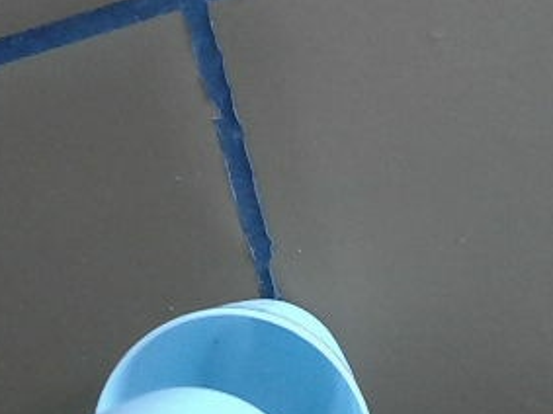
As far as I can tell, point (28, 102) is 330 millimetres from the camera.
Seen from the camera, point (176, 288) lies at a depth of 329 millimetres.
The camera sees point (432, 127) at a depth of 319 millimetres.
The z-distance from the camera to point (528, 38) is 314 millimetres.
In camera coordinates, point (188, 94) has a depth of 325 millimetres.
The Euclidean distance from point (188, 94) to point (176, 288) measures 70 millimetres.
